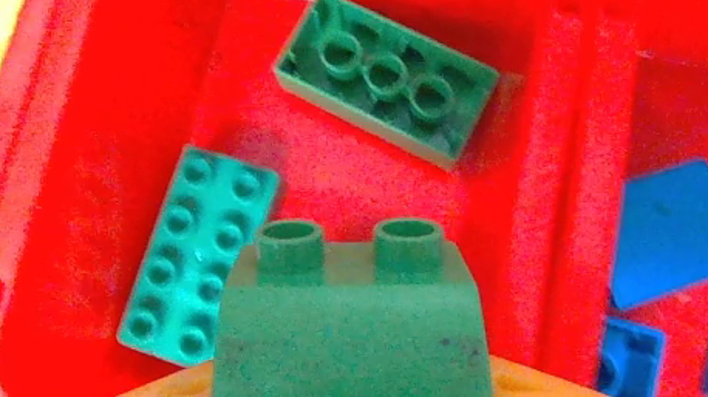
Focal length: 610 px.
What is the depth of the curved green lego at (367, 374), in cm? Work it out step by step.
True size ≈ 3.3 cm
Edge pixels: (214, 374), (490, 374)
Size in pixels = 490 − 214 = 276 px
Distance from the camera = focal length × true size / size in pixels = 610 × 3.3 / 276 = 7.3 cm
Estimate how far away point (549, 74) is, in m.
0.131
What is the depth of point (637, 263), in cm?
16.3
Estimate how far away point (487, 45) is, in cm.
20.5
